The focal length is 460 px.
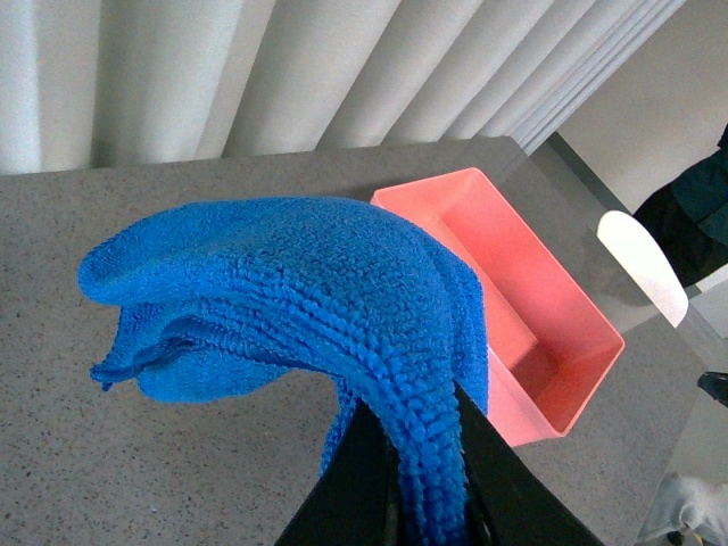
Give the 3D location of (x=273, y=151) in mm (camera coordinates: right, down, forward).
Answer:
(-126, -181, 636)

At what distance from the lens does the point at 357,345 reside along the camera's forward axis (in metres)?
0.074

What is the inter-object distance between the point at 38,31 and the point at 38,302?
0.681ft

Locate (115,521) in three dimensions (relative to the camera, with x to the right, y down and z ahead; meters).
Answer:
(-0.174, 0.170, 0.316)

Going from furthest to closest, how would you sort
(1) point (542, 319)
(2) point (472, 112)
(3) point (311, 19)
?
1. (2) point (472, 112)
2. (1) point (542, 319)
3. (3) point (311, 19)

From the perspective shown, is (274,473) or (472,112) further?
(472,112)

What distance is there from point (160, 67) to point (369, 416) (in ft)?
1.547

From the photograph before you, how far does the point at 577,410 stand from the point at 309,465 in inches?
11.06

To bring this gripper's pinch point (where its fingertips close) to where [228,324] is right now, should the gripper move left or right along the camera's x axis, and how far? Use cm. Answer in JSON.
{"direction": "left", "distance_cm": 3.9}

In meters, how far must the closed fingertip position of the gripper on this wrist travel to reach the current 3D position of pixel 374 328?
0.032

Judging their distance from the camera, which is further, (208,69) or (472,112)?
(472,112)

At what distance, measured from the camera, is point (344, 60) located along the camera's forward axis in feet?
1.778

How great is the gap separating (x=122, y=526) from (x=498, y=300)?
0.536 m

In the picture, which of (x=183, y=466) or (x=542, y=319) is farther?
(x=542, y=319)

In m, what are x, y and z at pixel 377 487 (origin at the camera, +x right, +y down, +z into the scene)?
(0.002, 0.029, 0.062)

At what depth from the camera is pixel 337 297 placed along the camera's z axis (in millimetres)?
78

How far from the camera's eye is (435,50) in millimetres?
616

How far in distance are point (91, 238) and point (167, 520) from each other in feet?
0.867

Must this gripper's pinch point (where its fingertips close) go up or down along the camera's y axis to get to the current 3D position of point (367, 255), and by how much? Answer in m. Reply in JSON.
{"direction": "up", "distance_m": 0.026}

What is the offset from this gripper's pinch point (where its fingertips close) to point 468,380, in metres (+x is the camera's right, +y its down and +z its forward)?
(0.020, 0.006, 0.022)

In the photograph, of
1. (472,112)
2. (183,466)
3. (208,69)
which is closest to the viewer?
(183,466)

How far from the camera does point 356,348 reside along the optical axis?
7.4 cm

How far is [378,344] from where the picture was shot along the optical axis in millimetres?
72

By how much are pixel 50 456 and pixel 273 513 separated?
170mm

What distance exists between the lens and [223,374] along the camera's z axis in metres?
0.163

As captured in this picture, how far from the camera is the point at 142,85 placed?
1.489 ft

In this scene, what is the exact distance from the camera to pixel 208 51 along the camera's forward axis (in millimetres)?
421
